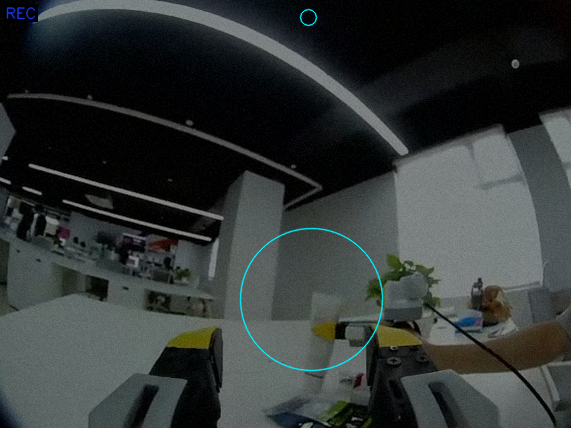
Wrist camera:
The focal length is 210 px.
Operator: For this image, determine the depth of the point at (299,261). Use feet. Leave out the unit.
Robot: 11.2
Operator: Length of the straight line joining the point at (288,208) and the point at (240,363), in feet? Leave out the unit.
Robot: 12.2
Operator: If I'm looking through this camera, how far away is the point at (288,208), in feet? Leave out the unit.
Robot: 13.4
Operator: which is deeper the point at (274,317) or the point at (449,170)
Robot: point at (274,317)
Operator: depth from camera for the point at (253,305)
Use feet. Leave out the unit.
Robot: 9.1
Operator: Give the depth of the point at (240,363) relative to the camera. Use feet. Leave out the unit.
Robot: 1.2
